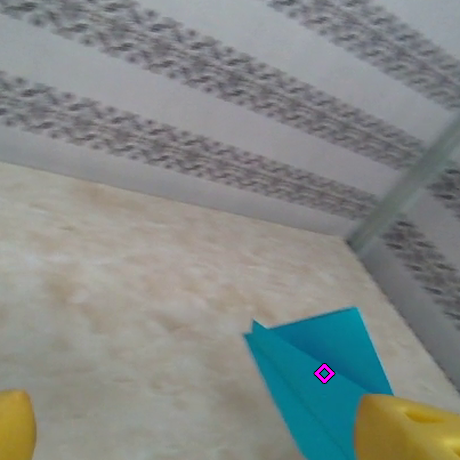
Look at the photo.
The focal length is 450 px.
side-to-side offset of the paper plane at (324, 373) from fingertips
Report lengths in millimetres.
right 74

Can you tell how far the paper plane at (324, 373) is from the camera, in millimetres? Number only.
254

